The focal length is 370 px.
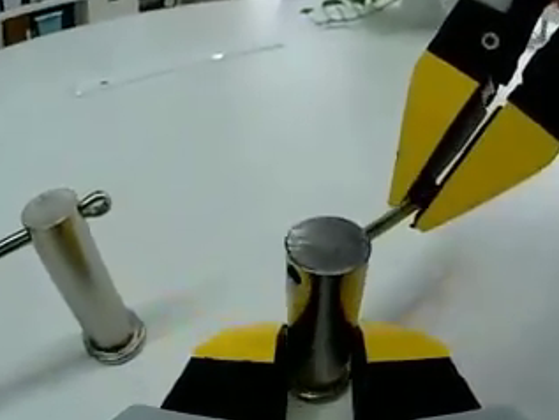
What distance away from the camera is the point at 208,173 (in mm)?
228

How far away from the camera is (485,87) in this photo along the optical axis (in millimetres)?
94

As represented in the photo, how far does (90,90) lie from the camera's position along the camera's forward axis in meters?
0.36

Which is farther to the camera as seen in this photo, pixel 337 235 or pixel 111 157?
pixel 111 157

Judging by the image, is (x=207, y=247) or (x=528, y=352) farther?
(x=207, y=247)

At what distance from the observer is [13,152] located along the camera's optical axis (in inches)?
9.95

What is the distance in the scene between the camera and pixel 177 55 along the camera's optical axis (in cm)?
45.9

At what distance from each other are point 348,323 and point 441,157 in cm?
5.6

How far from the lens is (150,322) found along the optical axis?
14.1cm

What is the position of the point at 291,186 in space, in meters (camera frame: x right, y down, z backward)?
(0.007, -0.014, -0.216)

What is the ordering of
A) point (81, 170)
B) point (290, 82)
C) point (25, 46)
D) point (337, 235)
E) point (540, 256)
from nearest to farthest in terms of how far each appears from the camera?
point (337, 235) → point (540, 256) → point (81, 170) → point (290, 82) → point (25, 46)

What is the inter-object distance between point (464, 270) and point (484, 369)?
0.05 metres

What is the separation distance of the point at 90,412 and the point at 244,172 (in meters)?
0.16

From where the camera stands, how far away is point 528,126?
0.08m

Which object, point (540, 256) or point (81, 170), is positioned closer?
point (540, 256)

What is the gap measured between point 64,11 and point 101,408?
4.79 meters

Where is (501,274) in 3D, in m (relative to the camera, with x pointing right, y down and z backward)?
(0.104, 0.034, -0.154)

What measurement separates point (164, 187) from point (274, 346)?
0.481 ft

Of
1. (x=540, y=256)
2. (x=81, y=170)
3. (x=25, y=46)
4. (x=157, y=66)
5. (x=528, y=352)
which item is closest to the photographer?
(x=528, y=352)

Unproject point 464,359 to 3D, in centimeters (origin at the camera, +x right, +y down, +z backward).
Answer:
(6.8, 5.9, -12.2)

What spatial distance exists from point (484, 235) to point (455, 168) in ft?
0.33

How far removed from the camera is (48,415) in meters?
0.10

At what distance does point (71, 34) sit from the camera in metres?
0.69
